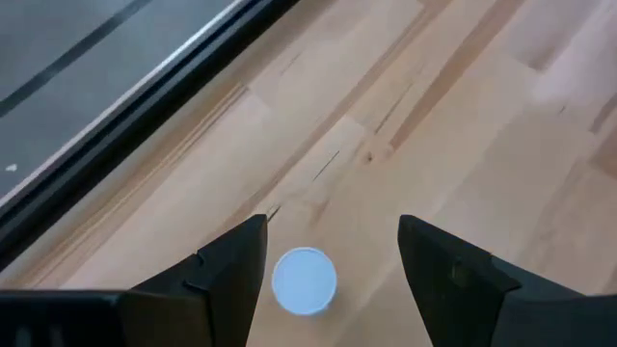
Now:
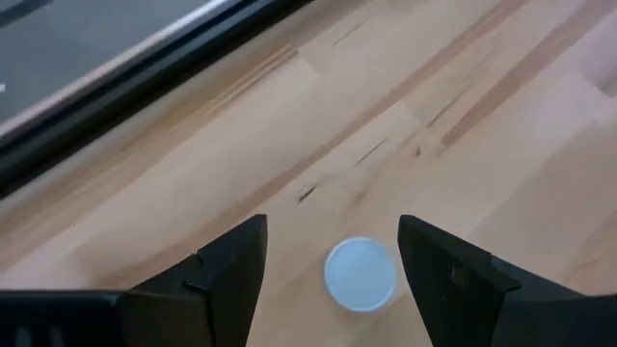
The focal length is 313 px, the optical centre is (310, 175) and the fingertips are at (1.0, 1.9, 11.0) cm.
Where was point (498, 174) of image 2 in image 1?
[447, 165]
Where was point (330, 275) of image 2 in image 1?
[276, 286]
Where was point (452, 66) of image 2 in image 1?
[389, 73]
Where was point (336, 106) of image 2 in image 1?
[288, 131]
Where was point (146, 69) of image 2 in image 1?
[128, 117]
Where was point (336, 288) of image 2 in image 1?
[282, 297]
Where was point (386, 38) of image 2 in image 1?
[324, 61]
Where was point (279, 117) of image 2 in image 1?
[238, 150]
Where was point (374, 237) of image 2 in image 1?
[330, 247]
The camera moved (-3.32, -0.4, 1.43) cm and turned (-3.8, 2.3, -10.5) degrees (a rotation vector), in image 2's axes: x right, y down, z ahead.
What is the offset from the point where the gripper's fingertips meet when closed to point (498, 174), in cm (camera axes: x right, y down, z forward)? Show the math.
Same point in image 1: (447, 165)
Lens distortion: small
With the camera's turn undone = (447, 165) rotated by (3.8, -2.3, 10.5) degrees = (434, 168)
Disparity in x = 434 − 498 = -64 px
Pixels from centre = 434 − 310 = 124 px
Depth = (focal length × move right − pixels from centre × move ahead) / disparity = (313 × (-3.32) − 124 × 1.43) / (-64) = (-1039.16 − 177.32) / (-64) = -1216.48 / (-64) = 19.0 cm
Right of the camera = (x − centre x) × depth / focal length = (498 − 310) × 19.0 / 313 = 11.4 cm
Down from the camera = (y − centre y) × depth / focal length = (174 − 175) × 19.0 / 313 = -0.1 cm
From the fingertips = (right, down, depth) − fingertips = (11.4, -0.1, 19.0) − (1.0, 1.9, 11.0) = (10.4, -2.0, 8.0) cm
Between the fingers? no
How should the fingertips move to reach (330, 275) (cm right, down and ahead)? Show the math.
Same point in image 1: (276, 286)
Lens distortion: small
With the camera's turn undone = (276, 286) rotated by (3.8, -2.3, 10.5) degrees = (247, 255)
Disparity in x = 247 − 330 = -83 px
Pixels from centre = 247 − 310 = -63 px
Depth = (focal length × move right − pixels from centre × move ahead) / disparity = (313 × (-3.32) − (-63) × 1.43) / (-83) = (-1039.16 − (-90.09)) / (-83) = -949.07 / (-83) = 11.4 cm
Right of the camera = (x − centre x) × depth / focal length = (330 − 310) × 11.4 / 313 = 0.7 cm
Down from the camera = (y − centre y) × depth / focal length = (275 − 175) × 11.4 / 313 = 3.6 cm
From the fingertips = (right, down, depth) − fingertips = (0.7, 3.6, 11.4) − (1.0, 1.9, 11.0) = (-0.3, 1.7, 0.4) cm
Between the fingers? maybe
